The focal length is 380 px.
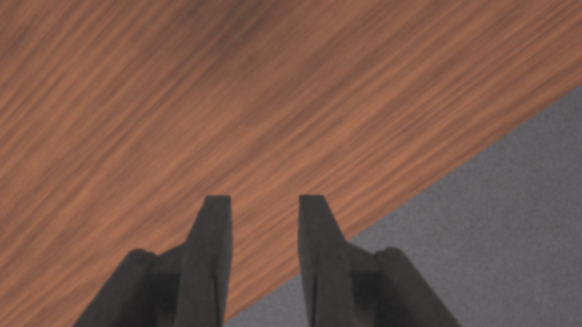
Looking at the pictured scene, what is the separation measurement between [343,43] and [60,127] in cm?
18.5

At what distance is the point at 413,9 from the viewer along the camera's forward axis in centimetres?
22.3

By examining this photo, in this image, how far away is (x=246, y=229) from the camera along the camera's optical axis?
10.58 inches

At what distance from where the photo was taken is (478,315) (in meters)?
1.454

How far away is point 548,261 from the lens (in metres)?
1.374

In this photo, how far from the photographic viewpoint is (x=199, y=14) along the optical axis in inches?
8.56

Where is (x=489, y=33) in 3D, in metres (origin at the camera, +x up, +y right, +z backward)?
(0.073, 0.112, -0.229)

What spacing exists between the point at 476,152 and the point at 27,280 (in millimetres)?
341

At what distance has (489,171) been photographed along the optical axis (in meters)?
1.240

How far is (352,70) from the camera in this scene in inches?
9.16

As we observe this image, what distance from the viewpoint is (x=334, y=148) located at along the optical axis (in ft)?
0.820

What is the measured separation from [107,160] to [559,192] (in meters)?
1.425

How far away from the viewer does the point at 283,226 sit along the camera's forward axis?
26.9cm

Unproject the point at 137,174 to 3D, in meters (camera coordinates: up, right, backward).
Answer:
(-0.008, -0.105, -0.250)

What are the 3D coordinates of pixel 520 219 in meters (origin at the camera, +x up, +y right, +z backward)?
(-0.192, 0.757, -1.308)
